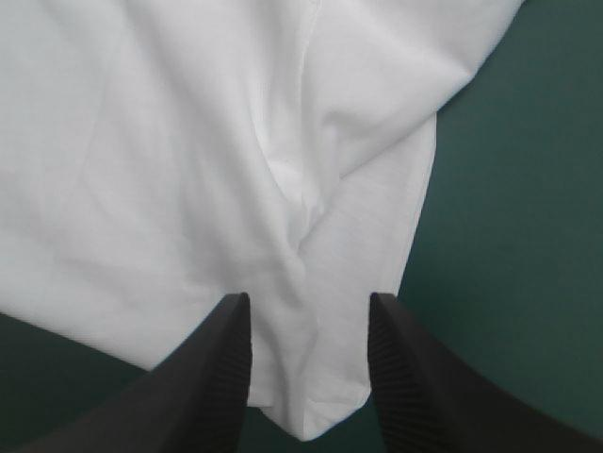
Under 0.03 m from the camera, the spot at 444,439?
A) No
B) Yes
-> A
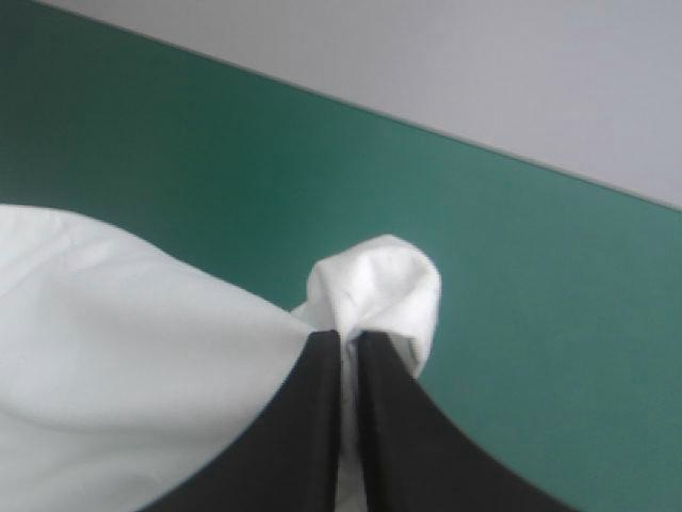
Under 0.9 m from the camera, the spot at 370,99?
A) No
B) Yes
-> B
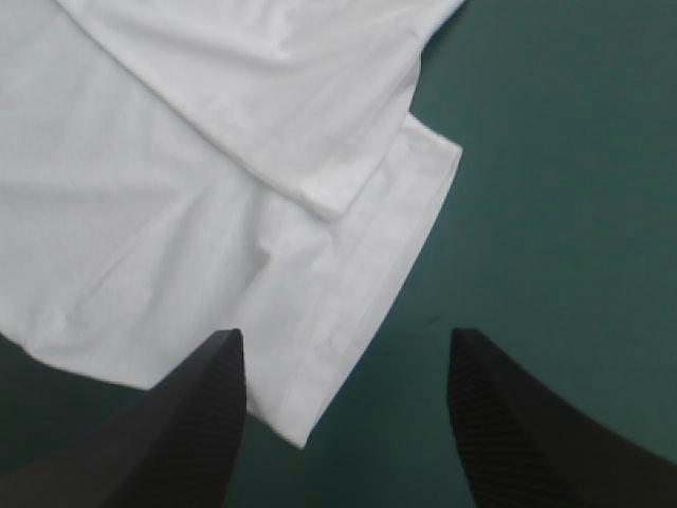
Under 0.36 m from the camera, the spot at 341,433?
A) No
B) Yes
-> B
